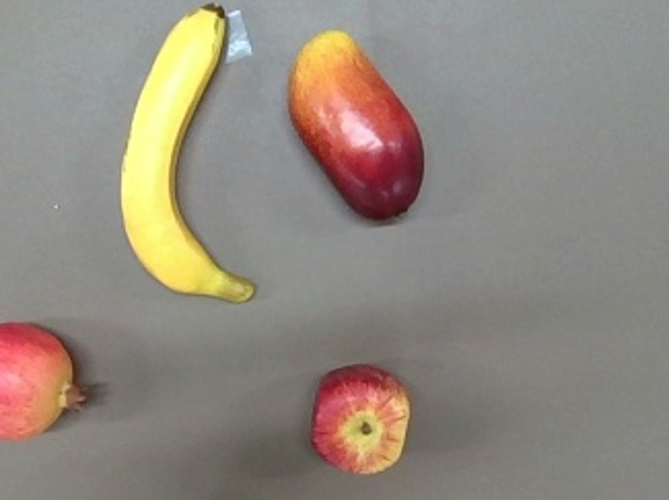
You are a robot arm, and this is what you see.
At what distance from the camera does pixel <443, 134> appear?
It's 542 millimetres away.

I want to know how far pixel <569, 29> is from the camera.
Roughly 539 millimetres from the viewpoint.

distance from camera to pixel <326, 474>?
Roughly 563 millimetres.

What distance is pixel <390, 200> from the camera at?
499 millimetres, roughly.

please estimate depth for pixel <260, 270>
Approximately 545 millimetres.

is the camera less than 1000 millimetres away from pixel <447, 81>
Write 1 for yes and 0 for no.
1

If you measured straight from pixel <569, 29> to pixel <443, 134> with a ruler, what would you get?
Close to 103 millimetres.

